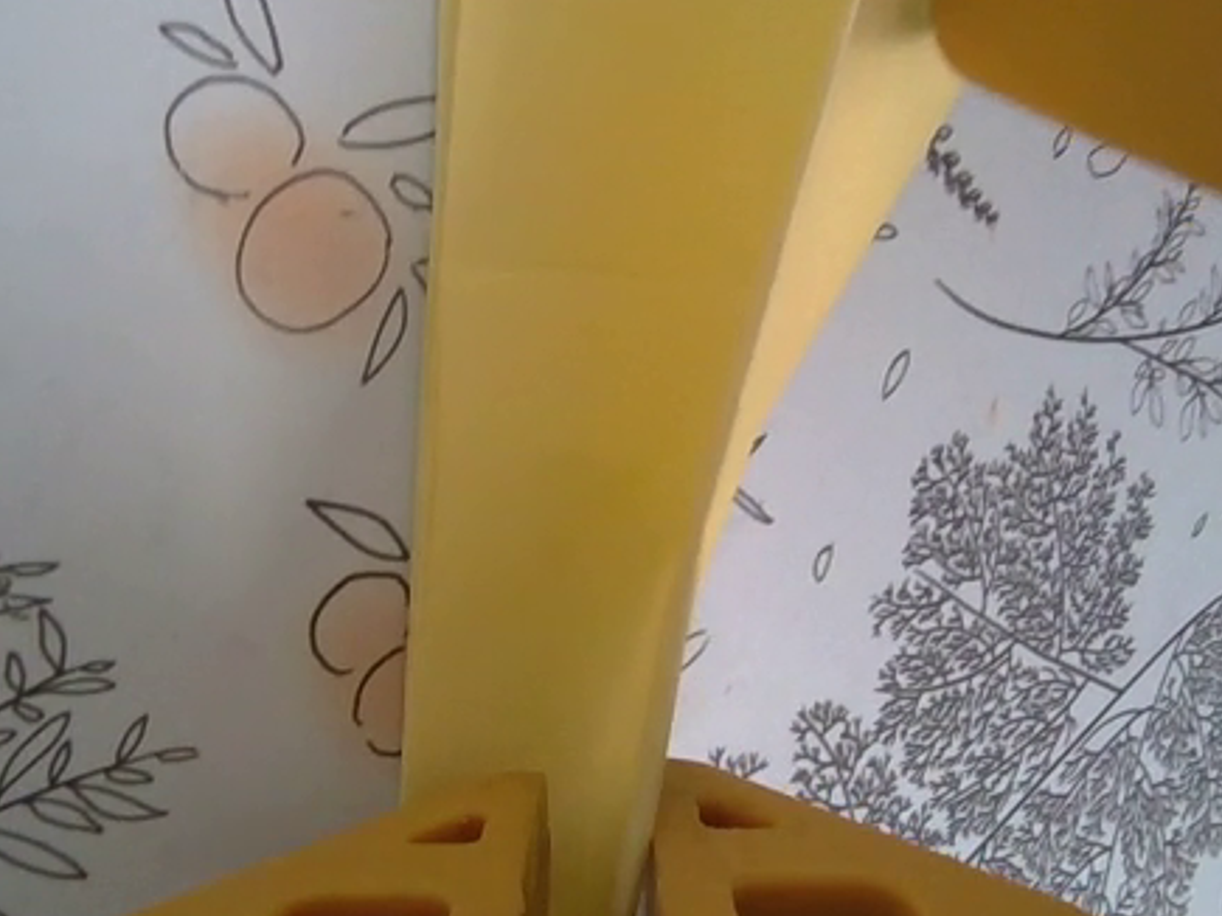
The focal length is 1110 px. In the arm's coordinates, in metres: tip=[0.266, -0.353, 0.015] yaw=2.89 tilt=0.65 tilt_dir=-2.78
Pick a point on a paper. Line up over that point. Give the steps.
Paper: at (611, 296)
Spot straight below the gripper: (592, 819)
Gap right in the image ≈ 0.002 m
Gap up in the image ≈ 0.044 m
Image right, in the arm's axes = (cos(yaw), sin(yaw)) = (cos(2.89), sin(2.89)) = (-0.969, 0.249)
Image up, in the arm's axes = (-sin(yaw), cos(yaw)) = (-0.249, -0.969)
Move = gap right × image right + gap up × image up = 0.002 × (-0.969, 0.249) + 0.044 × (-0.249, -0.969) = (-0.013, -0.042) m
Target = tip + move = (0.266, -0.353) + (-0.013, -0.042) = (0.253, -0.395) m
Distance to move = √((-0.013)² + (-0.042)²) = 0.044 m
Lined up before the move (within 0.02 m)? 0.044 ≥ 0.02, so no
